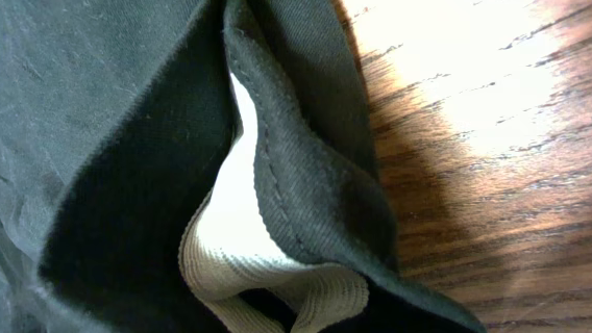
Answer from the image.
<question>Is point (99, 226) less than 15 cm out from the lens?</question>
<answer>yes</answer>
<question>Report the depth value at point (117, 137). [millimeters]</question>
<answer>64 mm.</answer>
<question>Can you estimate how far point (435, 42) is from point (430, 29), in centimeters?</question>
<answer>Roughly 0.2 cm in a straight line.</answer>
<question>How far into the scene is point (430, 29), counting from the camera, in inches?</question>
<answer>The depth is 2.4 in.</answer>
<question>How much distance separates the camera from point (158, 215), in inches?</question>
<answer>Its depth is about 2.9 in.</answer>
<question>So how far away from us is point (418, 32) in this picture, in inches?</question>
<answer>Approximately 2.4 in.</answer>
